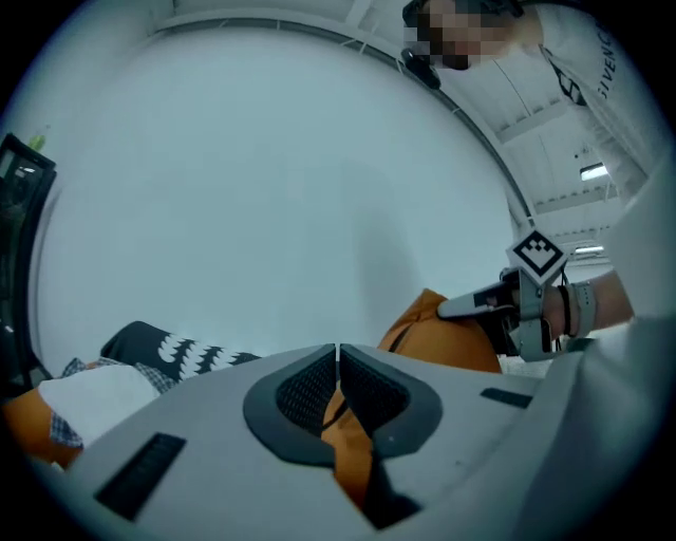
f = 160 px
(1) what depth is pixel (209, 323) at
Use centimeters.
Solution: 32.2 cm
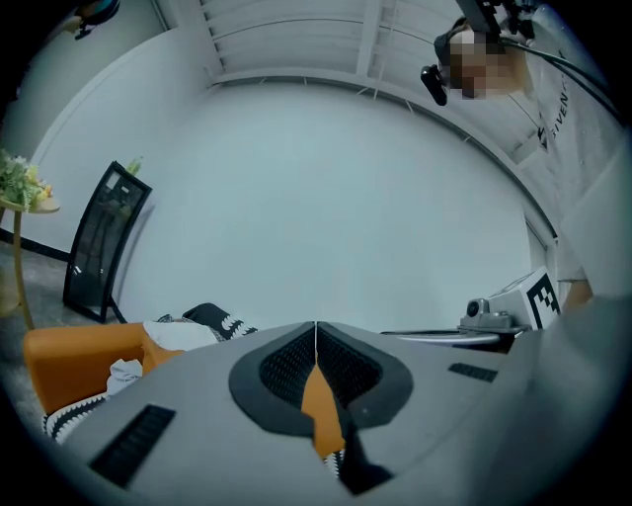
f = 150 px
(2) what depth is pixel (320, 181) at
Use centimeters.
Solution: 75.7 cm
